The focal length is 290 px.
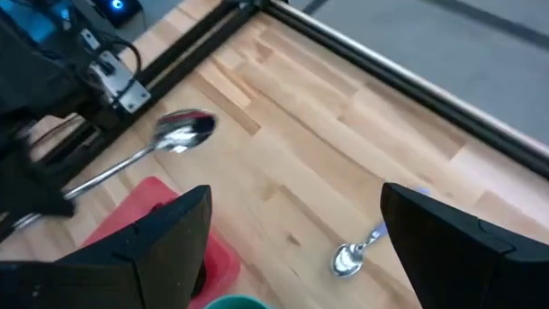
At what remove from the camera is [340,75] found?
19.44 inches

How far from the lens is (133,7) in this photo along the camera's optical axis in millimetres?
2003

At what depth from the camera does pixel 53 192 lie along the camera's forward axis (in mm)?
253

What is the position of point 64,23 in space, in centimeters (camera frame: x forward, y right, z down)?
(200.4, -145.1, -90.1)

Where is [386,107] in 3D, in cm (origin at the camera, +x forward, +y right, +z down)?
(45.2, 17.3, -7.2)

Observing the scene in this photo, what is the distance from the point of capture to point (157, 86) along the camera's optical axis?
563mm

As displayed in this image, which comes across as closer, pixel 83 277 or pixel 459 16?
pixel 83 277

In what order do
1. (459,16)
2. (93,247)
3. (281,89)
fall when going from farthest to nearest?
(459,16) > (281,89) > (93,247)

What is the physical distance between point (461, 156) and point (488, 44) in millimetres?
1371

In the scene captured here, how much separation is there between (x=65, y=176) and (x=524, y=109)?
1.626 meters

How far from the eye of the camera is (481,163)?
388mm

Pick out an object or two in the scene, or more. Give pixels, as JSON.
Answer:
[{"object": "bluish handle", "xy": [380, 231]}]

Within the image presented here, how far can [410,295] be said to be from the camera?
35.0 centimetres

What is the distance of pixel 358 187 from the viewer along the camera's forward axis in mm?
414

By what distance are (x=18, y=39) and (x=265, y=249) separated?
0.344 m

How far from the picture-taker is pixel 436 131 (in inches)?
16.51

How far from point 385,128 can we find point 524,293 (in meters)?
0.409

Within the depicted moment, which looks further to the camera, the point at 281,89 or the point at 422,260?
the point at 281,89
